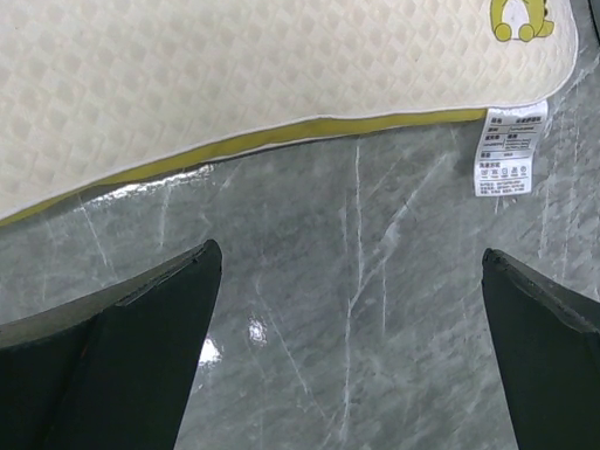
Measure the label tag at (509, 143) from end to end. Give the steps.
Real size: about 6.8 cm
Edge pixels: (498, 195), (517, 107)
Size in pixels = sqrt((517 - 498)^2 + (195 - 107)^2) = 90 px
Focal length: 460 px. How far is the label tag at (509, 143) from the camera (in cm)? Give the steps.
Depth = focal length * real size / size in pixels = 460 * 6.8 / 90 = 34.8 cm
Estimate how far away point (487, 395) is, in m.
0.401
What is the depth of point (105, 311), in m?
0.090
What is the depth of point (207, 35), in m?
0.250
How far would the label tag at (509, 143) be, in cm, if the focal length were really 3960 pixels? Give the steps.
Depth = focal length * real size / size in pixels = 3960 * 6.8 / 90 = 299.2 cm
